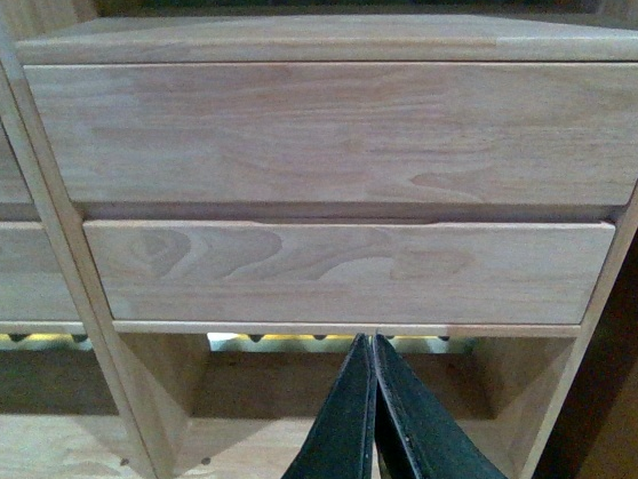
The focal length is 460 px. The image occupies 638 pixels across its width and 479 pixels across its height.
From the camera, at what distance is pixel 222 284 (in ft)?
1.658

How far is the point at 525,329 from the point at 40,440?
795 mm

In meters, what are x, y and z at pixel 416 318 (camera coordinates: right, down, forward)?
(0.112, 0.091, 0.519)

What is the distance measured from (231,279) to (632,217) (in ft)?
1.362

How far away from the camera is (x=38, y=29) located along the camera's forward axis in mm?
413

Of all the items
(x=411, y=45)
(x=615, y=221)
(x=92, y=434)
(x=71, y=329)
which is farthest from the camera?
(x=92, y=434)

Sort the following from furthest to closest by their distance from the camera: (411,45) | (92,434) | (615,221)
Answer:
(92,434) > (615,221) > (411,45)

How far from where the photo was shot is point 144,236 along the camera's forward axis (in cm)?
47.5

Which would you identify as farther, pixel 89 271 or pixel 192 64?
pixel 89 271

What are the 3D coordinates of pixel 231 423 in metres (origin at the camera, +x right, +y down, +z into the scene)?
(-0.155, 0.327, 0.801)

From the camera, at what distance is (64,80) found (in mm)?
393

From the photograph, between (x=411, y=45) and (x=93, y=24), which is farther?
(x=93, y=24)

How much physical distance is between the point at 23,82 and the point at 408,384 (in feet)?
1.465

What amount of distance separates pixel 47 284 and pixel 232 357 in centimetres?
47.6

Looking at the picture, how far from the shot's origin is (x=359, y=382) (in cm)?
8.1

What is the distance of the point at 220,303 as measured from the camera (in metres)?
0.520

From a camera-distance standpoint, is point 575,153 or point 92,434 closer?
point 575,153

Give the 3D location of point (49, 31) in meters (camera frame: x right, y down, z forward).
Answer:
(-0.251, -0.194, 0.429)

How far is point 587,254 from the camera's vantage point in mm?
462

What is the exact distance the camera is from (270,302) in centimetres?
51.7

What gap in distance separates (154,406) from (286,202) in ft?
1.378

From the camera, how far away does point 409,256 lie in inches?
18.65

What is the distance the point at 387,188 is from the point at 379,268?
95 millimetres
